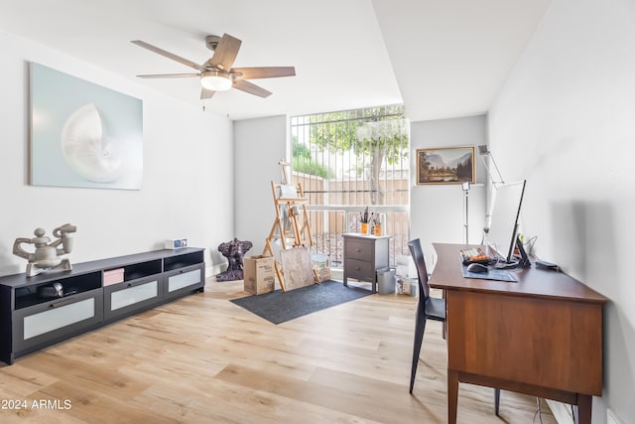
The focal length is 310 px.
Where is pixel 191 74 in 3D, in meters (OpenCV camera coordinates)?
(-1.07, -1.16, 2.62)

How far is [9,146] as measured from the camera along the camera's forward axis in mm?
2602

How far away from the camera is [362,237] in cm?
416

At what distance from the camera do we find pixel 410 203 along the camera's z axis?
4367 millimetres

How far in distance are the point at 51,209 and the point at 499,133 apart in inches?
174

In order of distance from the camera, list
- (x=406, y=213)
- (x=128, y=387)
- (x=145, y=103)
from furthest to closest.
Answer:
(x=406, y=213)
(x=145, y=103)
(x=128, y=387)

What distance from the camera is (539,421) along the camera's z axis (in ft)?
5.52

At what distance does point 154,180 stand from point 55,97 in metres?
1.29

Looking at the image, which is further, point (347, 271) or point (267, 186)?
point (267, 186)

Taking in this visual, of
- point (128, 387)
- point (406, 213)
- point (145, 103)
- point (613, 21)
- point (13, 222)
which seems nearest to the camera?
point (613, 21)

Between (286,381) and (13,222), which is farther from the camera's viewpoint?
(13,222)

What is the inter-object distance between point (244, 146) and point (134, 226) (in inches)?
90.3

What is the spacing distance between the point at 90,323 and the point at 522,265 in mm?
3431

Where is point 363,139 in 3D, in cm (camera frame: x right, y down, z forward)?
(71, -111, 473)

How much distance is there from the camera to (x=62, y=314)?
2553 millimetres

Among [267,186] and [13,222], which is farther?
[267,186]

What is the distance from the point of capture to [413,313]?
331 cm

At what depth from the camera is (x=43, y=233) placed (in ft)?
8.48

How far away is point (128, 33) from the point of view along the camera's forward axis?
8.52 ft

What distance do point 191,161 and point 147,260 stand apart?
5.67 feet

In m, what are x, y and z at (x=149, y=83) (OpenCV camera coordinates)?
(-2.02, -1.54, 3.70)

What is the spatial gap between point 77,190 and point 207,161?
6.37 feet

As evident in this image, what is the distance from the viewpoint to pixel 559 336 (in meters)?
1.21
